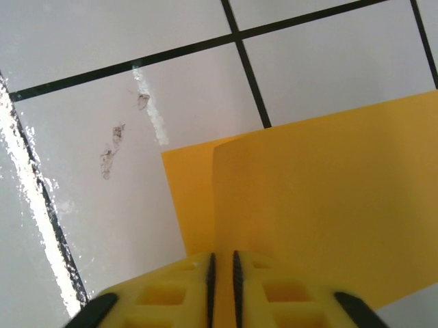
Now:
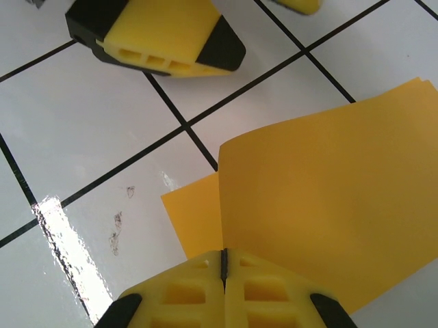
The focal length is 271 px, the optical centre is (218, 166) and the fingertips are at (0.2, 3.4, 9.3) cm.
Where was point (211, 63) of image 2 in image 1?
out of view
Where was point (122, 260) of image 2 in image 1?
[112, 187]
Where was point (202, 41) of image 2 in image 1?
out of view
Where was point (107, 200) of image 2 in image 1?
[108, 103]
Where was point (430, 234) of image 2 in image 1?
out of view
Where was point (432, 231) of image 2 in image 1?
out of view
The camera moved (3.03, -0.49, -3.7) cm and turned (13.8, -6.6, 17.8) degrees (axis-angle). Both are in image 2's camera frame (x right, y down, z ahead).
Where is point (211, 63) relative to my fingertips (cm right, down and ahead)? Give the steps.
In image 1: out of view, so can't triangulate
Depth: about 12.8 cm
Right of the camera = (x - centre x) * depth / focal length = (211 - 218) * 12.8 / 271 = -0.3 cm
Down from the camera = (y - centre y) * depth / focal length = (63 - 166) * 12.8 / 271 = -4.9 cm
From the fingertips = (right, down, depth) - fingertips = (-0.3, -4.9, 12.8) - (0.2, 3.4, 9.3) = (-0.5, -8.3, 3.5) cm
Between the fingers? no
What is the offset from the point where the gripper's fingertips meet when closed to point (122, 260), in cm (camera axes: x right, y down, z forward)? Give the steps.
In image 1: (112, 187)
Lens distortion: small
Corrected for the turn = (112, 187) rotated by (-13.8, 6.6, -17.8) degrees = (163, 280)
Disparity in x = 163 - 122 = 41 px
Pixels from centre = 163 - 218 = -55 px
Depth = (focal length * move right - pixels from centre * move ahead) / disparity = (271 * 3.03 - (-55) * (-3.7)) / 41 = (821.13 - 203.5) / 41 = 617.63 / 41 = 15.1 cm
Right of the camera = (x - centre x) * depth / focal length = (122 - 218) * 15.1 / 271 = -5.3 cm
Down from the camera = (y - centre y) * depth / focal length = (260 - 166) * 15.1 / 271 = 5.2 cm
From the fingertips = (right, down, depth) - fingertips = (-5.3, 5.2, 15.1) - (0.2, 3.4, 9.3) = (-5.5, 1.8, 5.8) cm
Between the fingers? no
